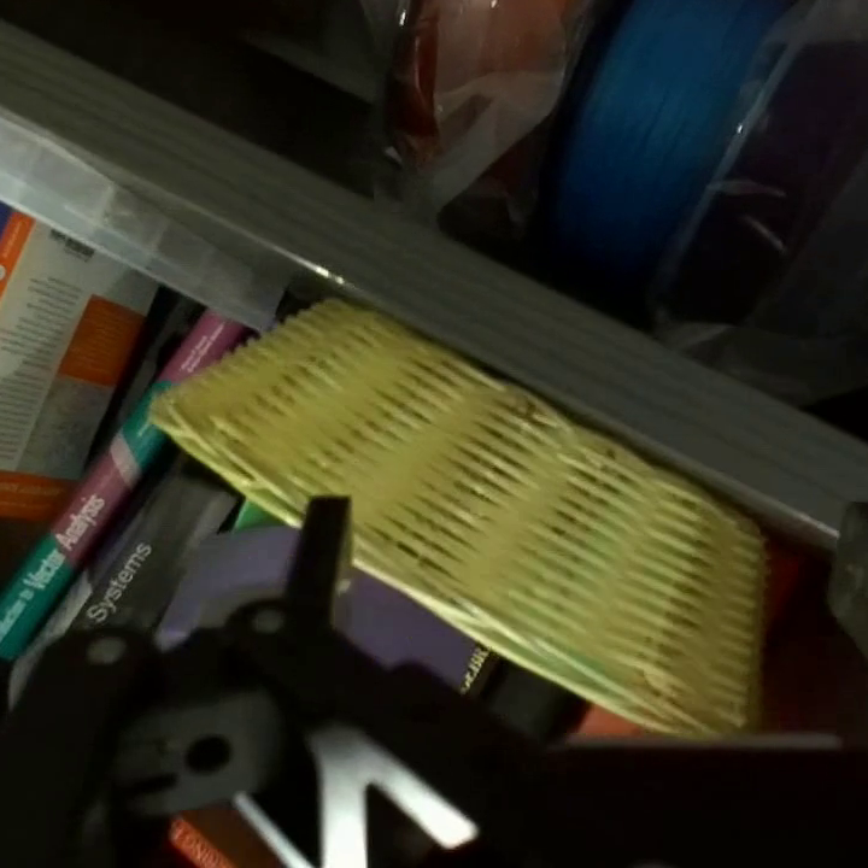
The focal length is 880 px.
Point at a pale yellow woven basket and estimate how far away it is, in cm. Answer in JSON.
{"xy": [557, 544], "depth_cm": 24.3}
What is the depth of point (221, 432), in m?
0.248
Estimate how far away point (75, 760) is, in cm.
8.8
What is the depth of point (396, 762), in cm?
8.3
